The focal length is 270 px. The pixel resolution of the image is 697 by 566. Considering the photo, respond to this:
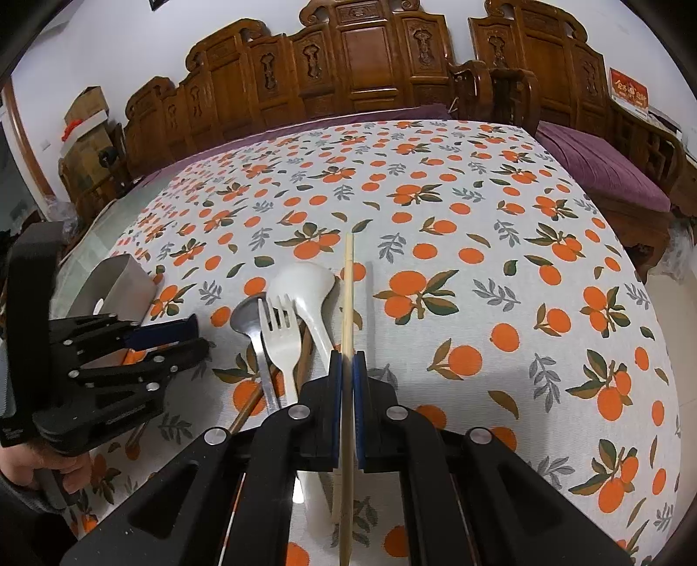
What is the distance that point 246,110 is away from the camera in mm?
1040

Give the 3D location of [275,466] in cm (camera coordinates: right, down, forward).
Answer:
(-1.8, 4.4, 5.6)

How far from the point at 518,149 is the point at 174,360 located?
51.3 cm

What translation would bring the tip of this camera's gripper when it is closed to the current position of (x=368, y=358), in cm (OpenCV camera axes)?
(1.2, 0.5, 3.6)

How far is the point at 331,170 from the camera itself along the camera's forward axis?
347 mm

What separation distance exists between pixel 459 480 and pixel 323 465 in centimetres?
4.1

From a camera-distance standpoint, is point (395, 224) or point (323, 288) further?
point (395, 224)

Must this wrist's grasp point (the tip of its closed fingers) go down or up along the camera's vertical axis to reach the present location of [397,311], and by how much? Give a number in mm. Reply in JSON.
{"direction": "up", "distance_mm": 24}

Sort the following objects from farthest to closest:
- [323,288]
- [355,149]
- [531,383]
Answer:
[355,149]
[323,288]
[531,383]

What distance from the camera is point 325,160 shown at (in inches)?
14.80

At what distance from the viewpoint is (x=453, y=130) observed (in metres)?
0.40

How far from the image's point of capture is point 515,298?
6.64 inches

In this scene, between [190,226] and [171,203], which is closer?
[190,226]

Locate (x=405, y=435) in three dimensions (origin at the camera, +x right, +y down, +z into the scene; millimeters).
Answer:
(17, 42, 70)

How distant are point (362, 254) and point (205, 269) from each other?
17.0 cm

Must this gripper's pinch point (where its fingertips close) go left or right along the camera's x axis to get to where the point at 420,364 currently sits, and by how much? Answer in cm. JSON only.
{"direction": "right", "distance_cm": 4.4}

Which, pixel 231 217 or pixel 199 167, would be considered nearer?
pixel 231 217

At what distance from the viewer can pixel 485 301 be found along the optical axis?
0.569ft

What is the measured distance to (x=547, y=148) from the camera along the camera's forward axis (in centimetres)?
48.5

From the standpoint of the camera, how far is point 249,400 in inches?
6.30

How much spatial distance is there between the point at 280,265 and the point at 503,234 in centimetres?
20.7

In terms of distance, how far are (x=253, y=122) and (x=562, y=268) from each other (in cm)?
138.3

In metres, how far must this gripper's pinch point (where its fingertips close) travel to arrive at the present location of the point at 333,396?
0.04

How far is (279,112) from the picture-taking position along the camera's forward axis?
40.28 inches

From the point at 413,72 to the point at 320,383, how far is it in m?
1.21

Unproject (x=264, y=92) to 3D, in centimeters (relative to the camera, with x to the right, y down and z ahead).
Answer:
(-39.4, -95.9, 97.2)

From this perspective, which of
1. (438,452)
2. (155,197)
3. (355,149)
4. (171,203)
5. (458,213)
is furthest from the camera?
(155,197)
